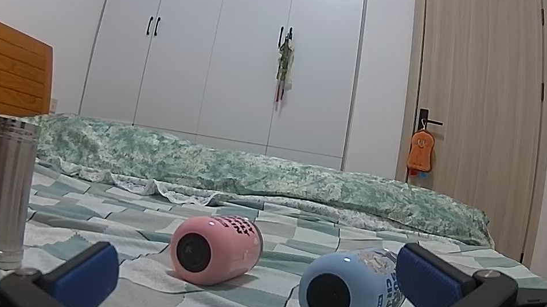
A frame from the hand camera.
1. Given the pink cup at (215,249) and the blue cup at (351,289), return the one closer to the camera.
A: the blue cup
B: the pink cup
A
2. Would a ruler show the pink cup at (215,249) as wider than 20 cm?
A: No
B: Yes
A
